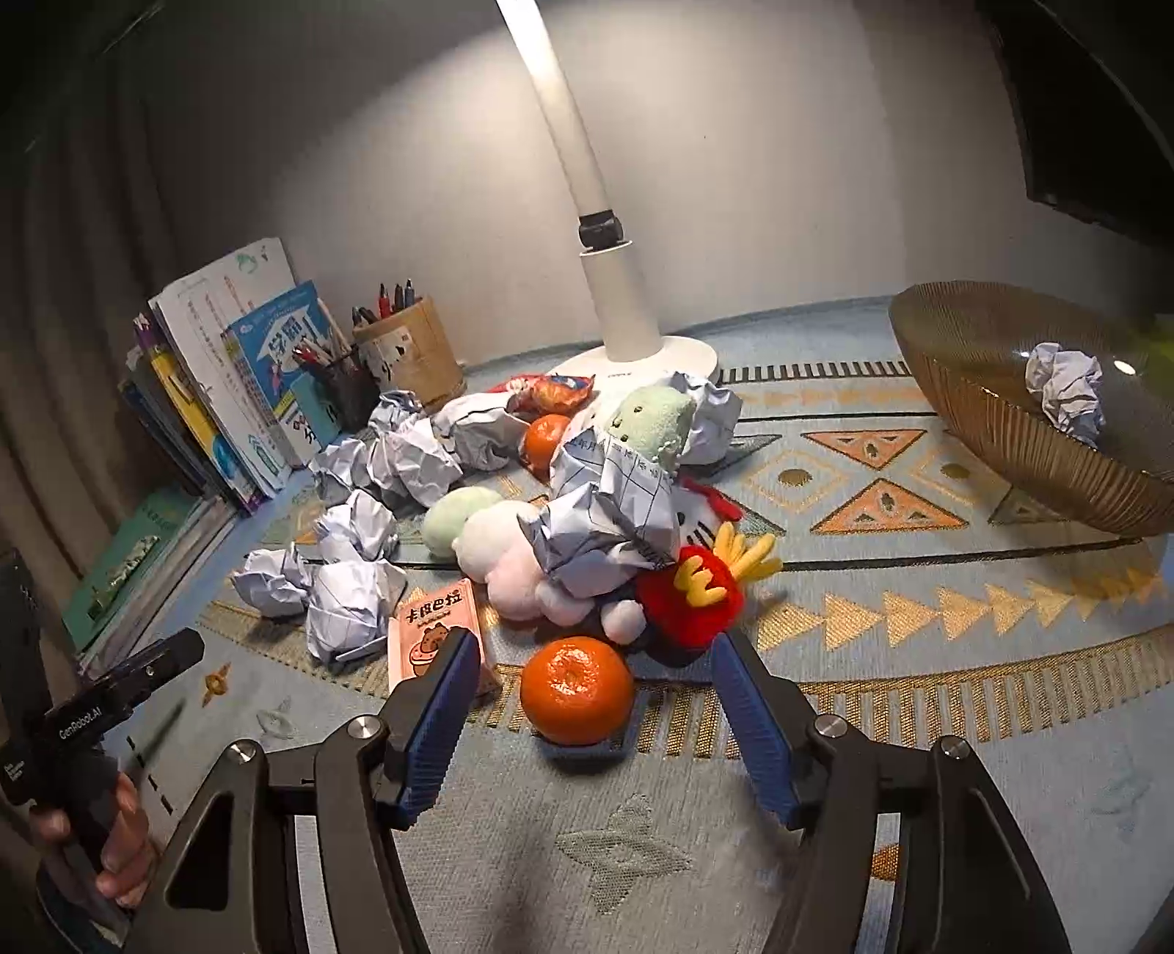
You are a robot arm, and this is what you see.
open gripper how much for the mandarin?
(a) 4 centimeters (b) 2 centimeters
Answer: a
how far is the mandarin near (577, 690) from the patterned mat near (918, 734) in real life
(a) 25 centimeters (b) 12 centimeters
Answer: b
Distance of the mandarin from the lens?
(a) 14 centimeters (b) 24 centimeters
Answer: a
